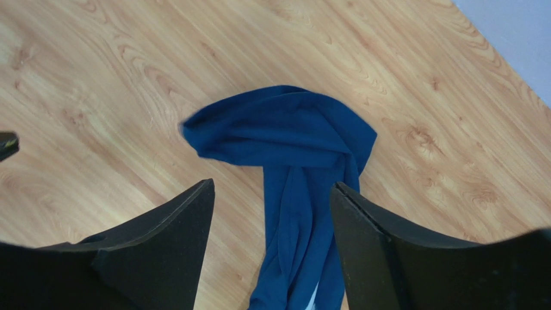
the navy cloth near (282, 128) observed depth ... 35 cm
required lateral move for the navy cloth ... right
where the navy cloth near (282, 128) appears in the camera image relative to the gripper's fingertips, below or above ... above
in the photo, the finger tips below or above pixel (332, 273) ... above
